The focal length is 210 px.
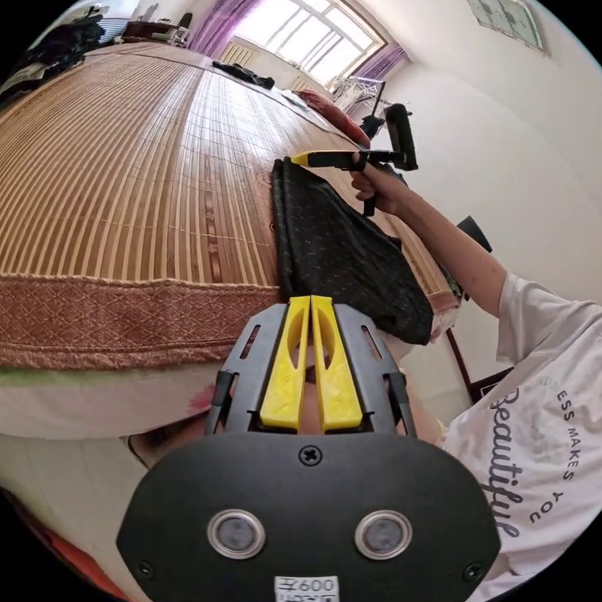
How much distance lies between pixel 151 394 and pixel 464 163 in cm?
433.8

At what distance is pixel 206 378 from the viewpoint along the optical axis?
0.710ft

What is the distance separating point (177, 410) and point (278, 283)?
0.749 feet

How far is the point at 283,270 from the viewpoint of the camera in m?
0.318

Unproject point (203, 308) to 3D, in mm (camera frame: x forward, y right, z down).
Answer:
(228, -114, 9)

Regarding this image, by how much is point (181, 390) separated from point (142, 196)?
0.274m

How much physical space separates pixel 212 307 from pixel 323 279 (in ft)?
0.590

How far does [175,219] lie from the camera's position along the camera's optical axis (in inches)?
10.00

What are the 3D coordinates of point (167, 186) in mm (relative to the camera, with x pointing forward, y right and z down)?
(266, -218, -183)

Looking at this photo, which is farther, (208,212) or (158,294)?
(208,212)

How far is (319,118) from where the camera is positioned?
135.3 cm

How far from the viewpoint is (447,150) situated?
2492 millimetres

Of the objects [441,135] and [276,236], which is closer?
[276,236]

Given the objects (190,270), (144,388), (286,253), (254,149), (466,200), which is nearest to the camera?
(144,388)

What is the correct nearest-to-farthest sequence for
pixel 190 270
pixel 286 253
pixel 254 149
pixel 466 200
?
pixel 190 270, pixel 286 253, pixel 254 149, pixel 466 200

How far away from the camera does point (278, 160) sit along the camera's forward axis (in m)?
0.499

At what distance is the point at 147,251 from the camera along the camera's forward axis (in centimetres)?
21.1

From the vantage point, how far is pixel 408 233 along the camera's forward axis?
988mm

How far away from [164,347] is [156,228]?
0.161 meters

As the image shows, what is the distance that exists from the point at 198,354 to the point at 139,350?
62 millimetres

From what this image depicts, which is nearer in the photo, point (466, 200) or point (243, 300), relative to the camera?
point (243, 300)

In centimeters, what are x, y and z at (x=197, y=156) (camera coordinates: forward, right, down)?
(34.0, -21.8, -29.8)

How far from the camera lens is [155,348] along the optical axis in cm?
17.5
